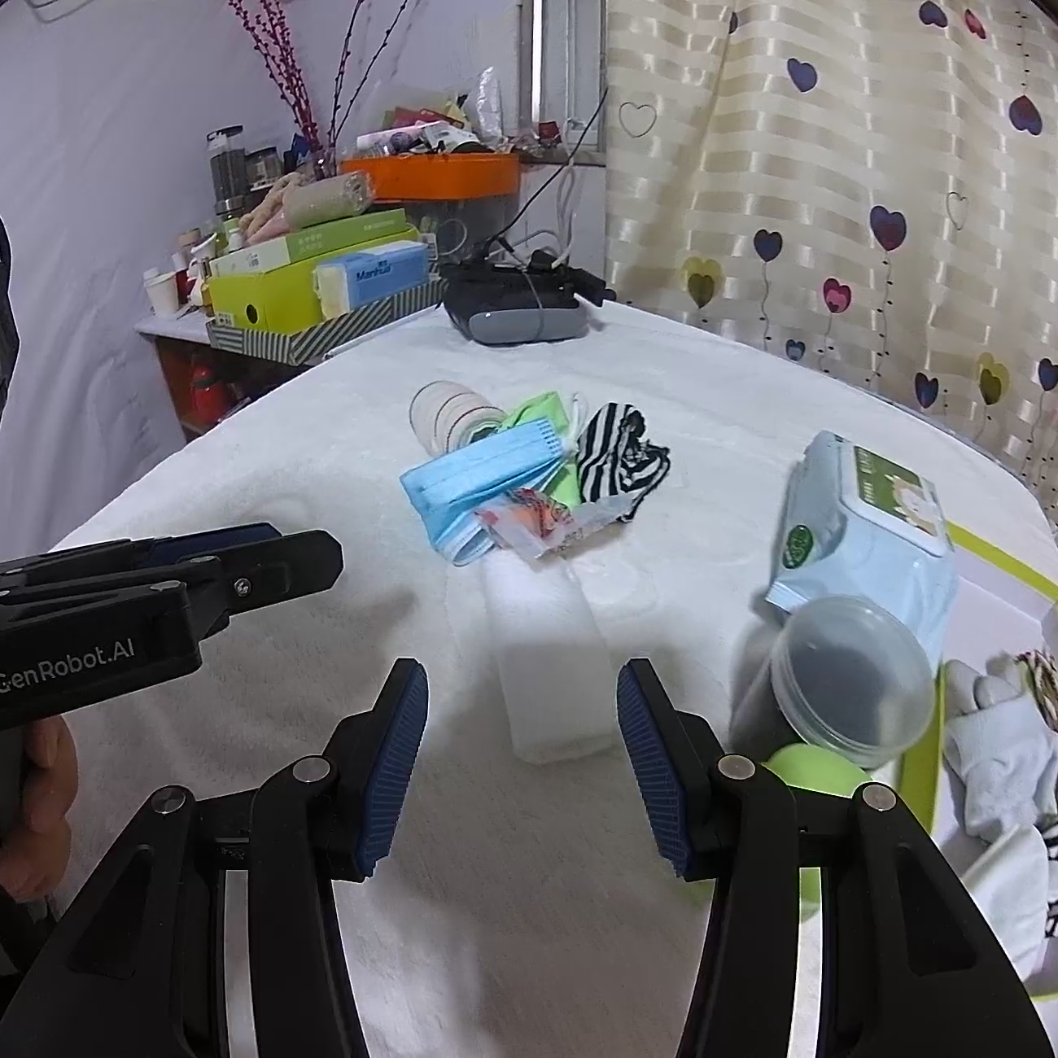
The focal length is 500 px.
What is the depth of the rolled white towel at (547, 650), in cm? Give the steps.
Actual size: about 4.5 cm
Edges: (495, 662), (604, 639)
Size in pixels = sqrt((604 - 495)^2 + (662 - 639)^2) = 111 px
Distance = focal length * actual size / size in pixels = 500 * 4.5 / 111 = 20.3 cm
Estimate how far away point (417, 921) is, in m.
0.133
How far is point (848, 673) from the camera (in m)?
0.143
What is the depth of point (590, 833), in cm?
15.9
